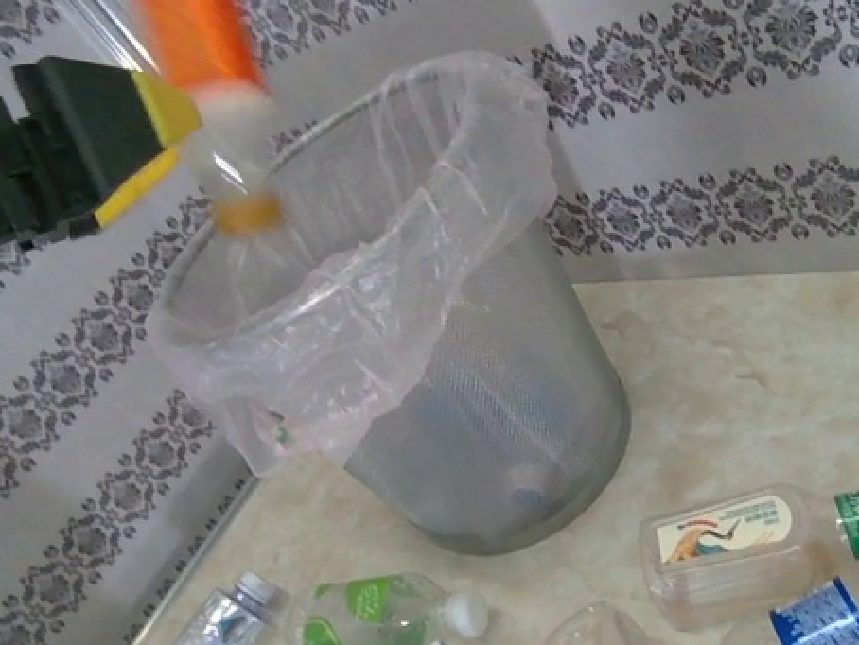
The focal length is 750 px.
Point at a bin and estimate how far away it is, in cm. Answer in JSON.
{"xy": [517, 420], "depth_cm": 49.9}
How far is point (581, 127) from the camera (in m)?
0.605
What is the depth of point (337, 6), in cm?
62.3
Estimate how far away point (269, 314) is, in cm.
39.0
